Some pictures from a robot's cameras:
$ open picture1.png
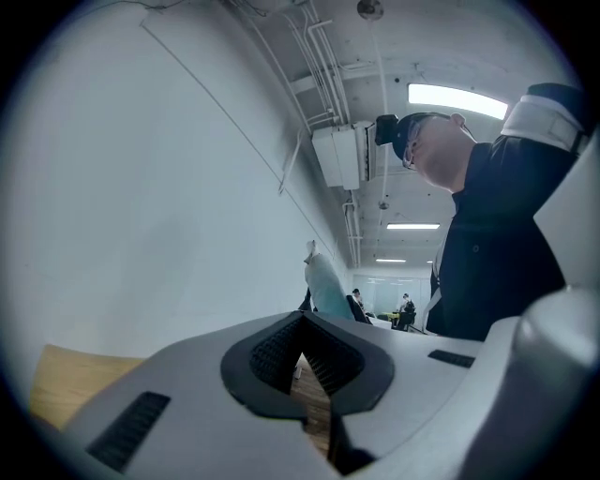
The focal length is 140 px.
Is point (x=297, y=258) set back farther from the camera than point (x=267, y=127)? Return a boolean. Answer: True
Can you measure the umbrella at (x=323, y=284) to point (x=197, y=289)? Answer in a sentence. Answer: The straight-line distance between the umbrella at (x=323, y=284) and point (x=197, y=289) is 72.0 centimetres.
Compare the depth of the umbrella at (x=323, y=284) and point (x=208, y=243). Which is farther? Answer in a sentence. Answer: Between point (x=208, y=243) and the umbrella at (x=323, y=284), the one that lies farther from the camera is point (x=208, y=243).
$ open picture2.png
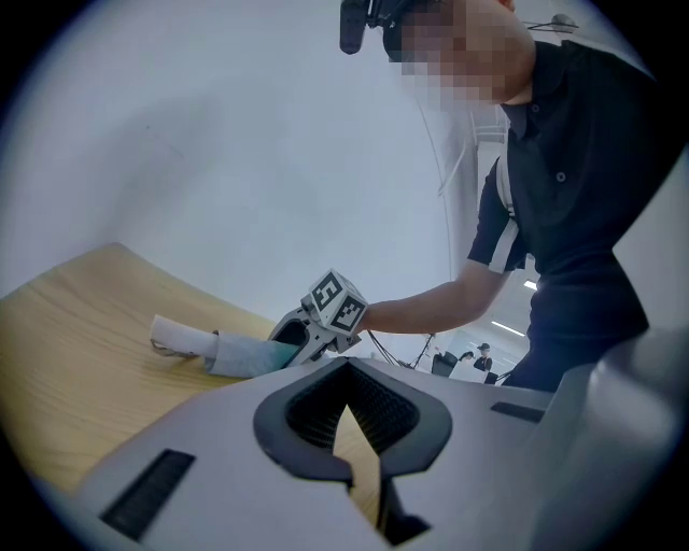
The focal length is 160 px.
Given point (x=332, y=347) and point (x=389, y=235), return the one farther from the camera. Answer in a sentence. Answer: Of point (x=332, y=347) and point (x=389, y=235), the more distant from the viewpoint is point (x=389, y=235).
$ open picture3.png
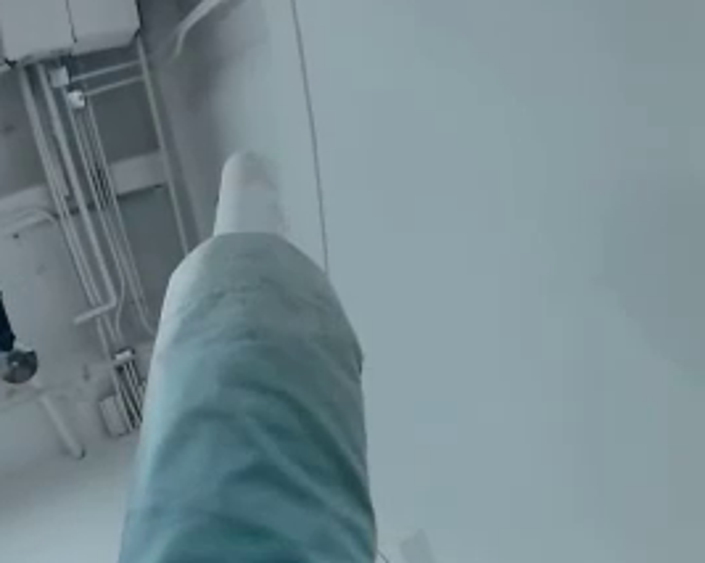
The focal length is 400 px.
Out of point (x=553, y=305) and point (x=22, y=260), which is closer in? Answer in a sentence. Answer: Checking point (x=553, y=305) against point (x=22, y=260), the one with less depth is point (x=553, y=305).
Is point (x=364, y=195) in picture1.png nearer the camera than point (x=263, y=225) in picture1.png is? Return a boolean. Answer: False
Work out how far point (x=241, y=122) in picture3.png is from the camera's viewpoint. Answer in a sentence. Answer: Point (x=241, y=122) in picture3.png appears at a camera distance of 145.0 centimetres.
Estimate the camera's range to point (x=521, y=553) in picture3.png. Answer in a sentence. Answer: Looking through the camera, point (x=521, y=553) in picture3.png is about 87.8 centimetres away.
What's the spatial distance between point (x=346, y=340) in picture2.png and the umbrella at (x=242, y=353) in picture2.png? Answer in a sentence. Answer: The vector from point (x=346, y=340) in picture2.png to the umbrella at (x=242, y=353) in picture2.png has a length of 16.5 centimetres.
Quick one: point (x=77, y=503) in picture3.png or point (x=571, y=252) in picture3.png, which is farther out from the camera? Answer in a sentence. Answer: Between point (x=571, y=252) in picture3.png and point (x=77, y=503) in picture3.png, the one lying at greater depth is point (x=77, y=503) in picture3.png.
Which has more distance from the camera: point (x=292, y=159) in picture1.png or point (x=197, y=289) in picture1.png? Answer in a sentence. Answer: As for point (x=197, y=289) in picture1.png and point (x=292, y=159) in picture1.png, the farther away is point (x=292, y=159) in picture1.png.
